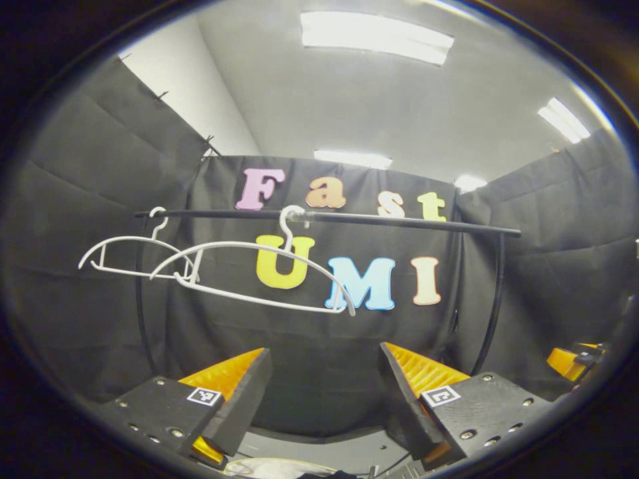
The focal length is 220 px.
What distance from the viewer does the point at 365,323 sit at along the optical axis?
96.0cm

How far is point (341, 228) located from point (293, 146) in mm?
2230

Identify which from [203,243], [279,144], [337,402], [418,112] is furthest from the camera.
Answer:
[279,144]

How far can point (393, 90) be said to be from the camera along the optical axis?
4.819ft

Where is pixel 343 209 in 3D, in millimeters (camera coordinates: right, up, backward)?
(138, 196, -1223)

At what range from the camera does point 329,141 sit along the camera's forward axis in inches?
99.91

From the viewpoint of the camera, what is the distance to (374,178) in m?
1.256

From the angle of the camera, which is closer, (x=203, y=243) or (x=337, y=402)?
(x=337, y=402)

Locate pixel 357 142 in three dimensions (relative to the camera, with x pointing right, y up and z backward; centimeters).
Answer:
(47.3, 141.0, -242.0)

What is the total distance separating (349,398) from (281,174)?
4.966 ft

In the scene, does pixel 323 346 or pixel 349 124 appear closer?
pixel 323 346

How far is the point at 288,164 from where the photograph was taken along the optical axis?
1.310m

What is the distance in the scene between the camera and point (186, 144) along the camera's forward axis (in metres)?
1.086

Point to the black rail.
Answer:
(378, 219)

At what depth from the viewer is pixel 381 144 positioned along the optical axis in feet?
7.701

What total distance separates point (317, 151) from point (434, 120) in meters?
1.690

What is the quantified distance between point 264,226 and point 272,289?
40.3 centimetres

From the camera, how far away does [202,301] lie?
98.8 centimetres
